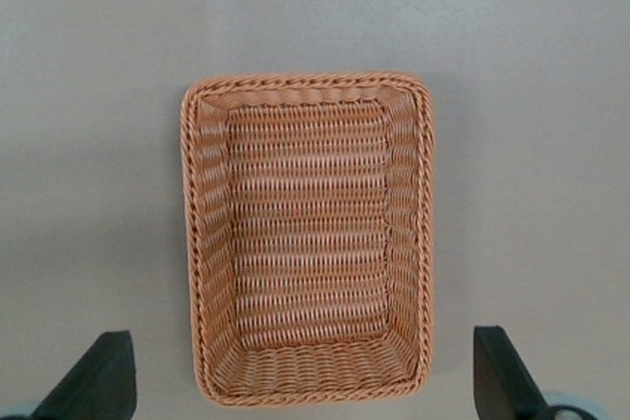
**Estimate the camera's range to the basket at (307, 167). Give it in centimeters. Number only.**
61.4

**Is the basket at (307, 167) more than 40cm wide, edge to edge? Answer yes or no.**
no

